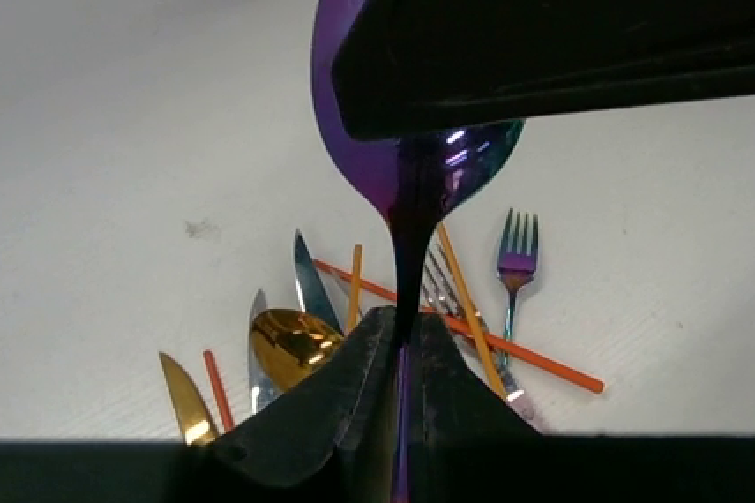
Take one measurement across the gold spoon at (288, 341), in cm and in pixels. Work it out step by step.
Physical size ≈ 3.5 cm
Edge pixels: (264, 366), (313, 316)
Size in the image = √((313 - 264)² + (366 - 316)²) = 70 px
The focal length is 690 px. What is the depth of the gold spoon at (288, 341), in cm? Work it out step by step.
Depth = focal length × physical size / size in the image = 690 × 3.5 / 70 = 34.5 cm
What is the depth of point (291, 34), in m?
0.502
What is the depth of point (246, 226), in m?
0.436
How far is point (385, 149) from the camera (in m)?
0.124
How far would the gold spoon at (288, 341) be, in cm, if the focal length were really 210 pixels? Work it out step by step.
Depth = focal length × physical size / size in the image = 210 × 3.5 / 70 = 10.5 cm
